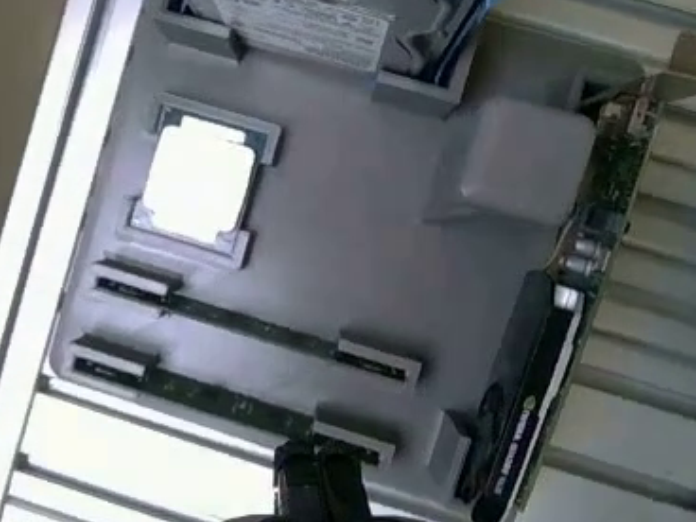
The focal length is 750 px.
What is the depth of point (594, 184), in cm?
26.1
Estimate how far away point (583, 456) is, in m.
0.330
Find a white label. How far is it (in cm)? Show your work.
Location: (345, 34)
Endpoints: (215, 2), (382, 44)
Size in pixels = √((382 − 215)² + (44 − 2)²) = 172 px
Physical size ≈ 6.2 cm
Distance from the camera = focal length × physical size ÷ size in pixels = 750 × 6.2 ÷ 172 = 27.0 cm
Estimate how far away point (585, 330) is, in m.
0.246
